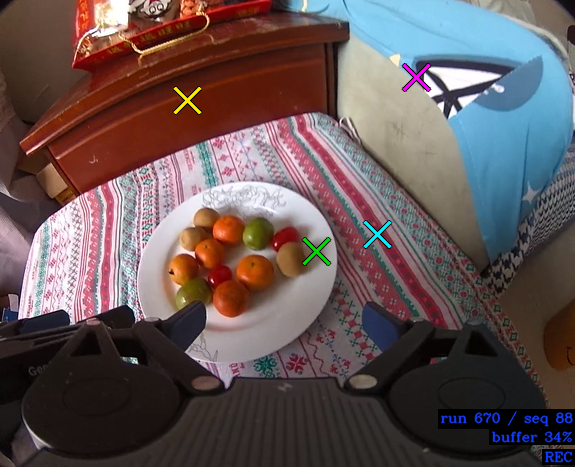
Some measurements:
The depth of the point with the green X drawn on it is 256 millimeters.
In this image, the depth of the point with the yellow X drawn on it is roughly 307 millimeters.
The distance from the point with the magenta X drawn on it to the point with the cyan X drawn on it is 171 millimeters.
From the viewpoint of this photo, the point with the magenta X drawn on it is 208 millimeters away.
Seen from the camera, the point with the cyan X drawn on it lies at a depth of 266 millimeters.
